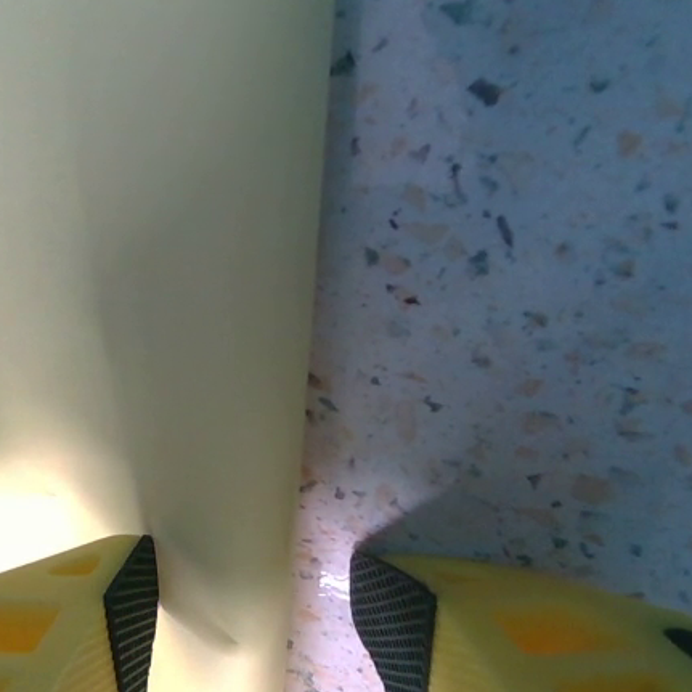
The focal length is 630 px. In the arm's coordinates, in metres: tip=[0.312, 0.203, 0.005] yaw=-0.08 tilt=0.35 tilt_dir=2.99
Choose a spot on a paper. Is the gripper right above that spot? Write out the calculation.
Paper: pixel (69, 230)
Where the gripper would land: (271, 565)
Gap right in the image: about -0.027 m
Gap up in the image: about 0.049 m
Image right, in the arm's axes = (cos(yaw), sin(yaw)) = (cos(-0.08), sin(-0.08)) = (0.997, -0.080)
Image up, in the arm's axes = (-sin(yaw), cos(yaw)) = (0.080, 0.997)
Move = gap right * image right + gap up * image up = -0.027 * (0.997, -0.080) + 0.049 * (0.080, 0.997) = (-0.023, 0.051) m
Target = tip + move = (0.312, 0.203) + (-0.023, 0.051) = (0.289, 0.254) m
Length of the move = sqrt((-0.023)^2 + 0.051^2) = 0.056 m
Lined up (within 0.02 m)? 0.056 >= 0.02, so no
